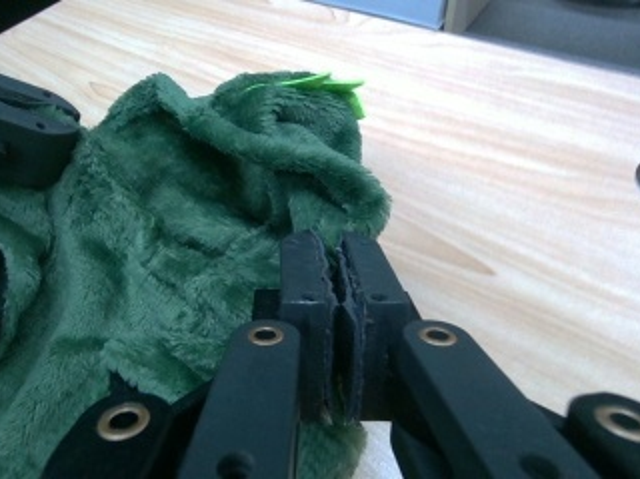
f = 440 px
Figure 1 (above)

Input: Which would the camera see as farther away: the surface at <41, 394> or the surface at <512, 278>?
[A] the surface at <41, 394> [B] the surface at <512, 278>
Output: [B]
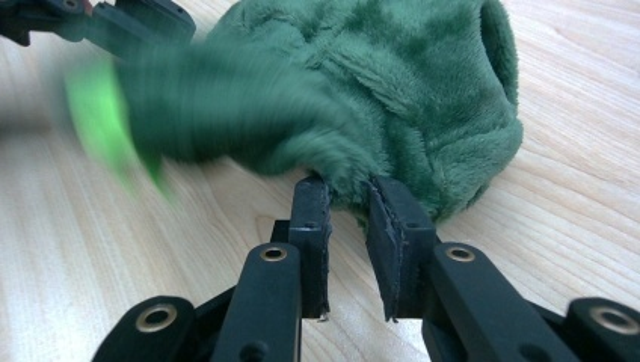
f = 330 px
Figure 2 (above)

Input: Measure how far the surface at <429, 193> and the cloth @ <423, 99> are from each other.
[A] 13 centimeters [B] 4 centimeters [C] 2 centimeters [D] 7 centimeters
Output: [B]
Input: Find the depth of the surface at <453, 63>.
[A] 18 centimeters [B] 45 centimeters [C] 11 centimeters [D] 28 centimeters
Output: [C]
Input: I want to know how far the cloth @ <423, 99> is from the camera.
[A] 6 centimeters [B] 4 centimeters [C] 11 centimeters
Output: [C]
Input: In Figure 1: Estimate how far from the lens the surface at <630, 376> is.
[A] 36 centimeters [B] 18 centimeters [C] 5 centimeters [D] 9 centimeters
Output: [B]
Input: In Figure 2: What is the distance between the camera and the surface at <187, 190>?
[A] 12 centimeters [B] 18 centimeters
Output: [B]
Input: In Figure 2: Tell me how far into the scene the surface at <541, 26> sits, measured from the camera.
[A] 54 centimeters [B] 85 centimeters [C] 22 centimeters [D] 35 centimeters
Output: [C]
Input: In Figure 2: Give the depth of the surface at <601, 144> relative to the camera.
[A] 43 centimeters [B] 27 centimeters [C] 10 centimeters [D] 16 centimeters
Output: [D]
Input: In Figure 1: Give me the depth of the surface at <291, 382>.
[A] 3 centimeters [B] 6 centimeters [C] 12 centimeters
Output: [B]
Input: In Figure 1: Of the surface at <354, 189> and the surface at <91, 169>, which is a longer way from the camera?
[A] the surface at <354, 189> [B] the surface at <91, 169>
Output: [B]
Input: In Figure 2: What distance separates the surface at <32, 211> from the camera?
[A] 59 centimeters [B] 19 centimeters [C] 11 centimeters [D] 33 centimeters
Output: [B]
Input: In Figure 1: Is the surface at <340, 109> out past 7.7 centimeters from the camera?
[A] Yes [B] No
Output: [A]
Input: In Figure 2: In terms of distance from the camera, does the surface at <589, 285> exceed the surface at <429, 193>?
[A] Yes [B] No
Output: [A]
